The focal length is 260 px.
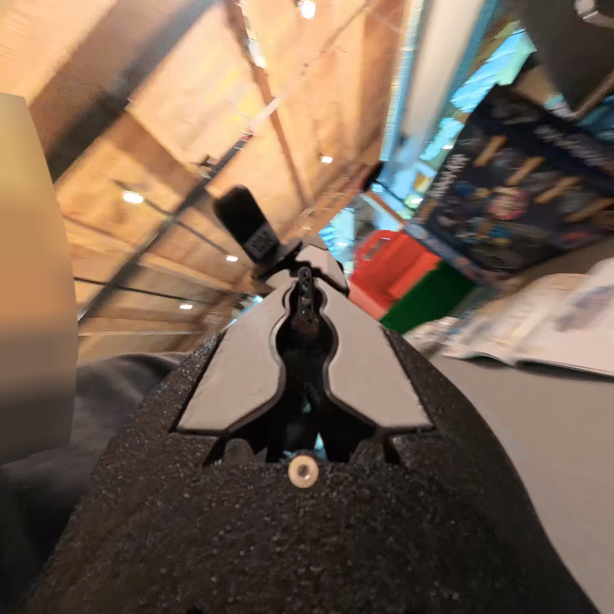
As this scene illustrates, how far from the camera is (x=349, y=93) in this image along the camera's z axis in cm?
377.4

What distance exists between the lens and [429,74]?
4035 millimetres

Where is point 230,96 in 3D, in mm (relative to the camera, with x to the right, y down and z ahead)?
(-821, -2250, 2749)

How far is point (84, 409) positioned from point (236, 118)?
360.7cm

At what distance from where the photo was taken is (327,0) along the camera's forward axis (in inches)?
107.40

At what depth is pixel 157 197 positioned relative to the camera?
2994mm

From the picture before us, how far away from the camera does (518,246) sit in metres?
0.42

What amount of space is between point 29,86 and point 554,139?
2.24m

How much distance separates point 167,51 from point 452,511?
6.687ft

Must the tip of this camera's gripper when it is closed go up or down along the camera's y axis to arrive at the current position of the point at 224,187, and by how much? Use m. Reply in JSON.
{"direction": "up", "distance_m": 1.648}

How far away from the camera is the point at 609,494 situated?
0.12 metres

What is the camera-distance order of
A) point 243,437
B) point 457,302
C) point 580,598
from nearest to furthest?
point 580,598 → point 243,437 → point 457,302

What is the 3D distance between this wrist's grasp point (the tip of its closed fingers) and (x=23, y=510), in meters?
0.27

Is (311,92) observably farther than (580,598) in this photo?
Yes

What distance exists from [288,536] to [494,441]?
0.167ft

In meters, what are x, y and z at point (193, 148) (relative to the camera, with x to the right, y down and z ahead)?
(-1.262, -1.761, 2.868)

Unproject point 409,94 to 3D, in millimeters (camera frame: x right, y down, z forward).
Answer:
(1797, -3726, 4517)

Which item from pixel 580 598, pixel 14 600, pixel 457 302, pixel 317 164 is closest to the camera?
pixel 580 598

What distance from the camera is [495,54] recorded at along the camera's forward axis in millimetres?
3861

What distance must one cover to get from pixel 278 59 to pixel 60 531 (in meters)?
3.86

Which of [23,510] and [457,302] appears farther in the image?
[457,302]

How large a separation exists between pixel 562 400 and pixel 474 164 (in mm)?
319

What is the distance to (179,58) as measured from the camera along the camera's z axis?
7.212 feet

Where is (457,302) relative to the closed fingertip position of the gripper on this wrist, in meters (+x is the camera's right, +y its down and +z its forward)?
(0.364, 0.005, 0.467)

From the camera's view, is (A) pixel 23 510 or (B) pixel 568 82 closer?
(A) pixel 23 510

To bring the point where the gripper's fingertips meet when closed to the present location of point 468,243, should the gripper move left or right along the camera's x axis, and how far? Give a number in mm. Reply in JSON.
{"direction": "right", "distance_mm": 309}

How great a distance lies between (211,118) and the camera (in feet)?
9.08
